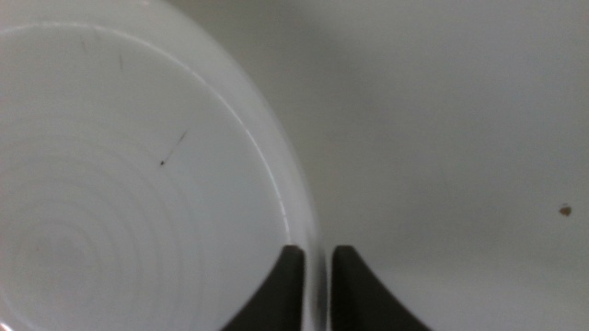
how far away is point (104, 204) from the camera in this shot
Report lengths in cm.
Approximately 13.4 centimetres.
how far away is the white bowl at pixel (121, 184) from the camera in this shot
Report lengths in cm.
Approximately 13.3 centimetres.
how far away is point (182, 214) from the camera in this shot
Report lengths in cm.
Approximately 13.1 centimetres.
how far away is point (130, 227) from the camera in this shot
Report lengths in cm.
Approximately 13.4 centimetres.
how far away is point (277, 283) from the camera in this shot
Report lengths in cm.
Approximately 9.2 centimetres.
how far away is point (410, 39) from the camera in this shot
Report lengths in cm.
Approximately 12.1 centimetres.
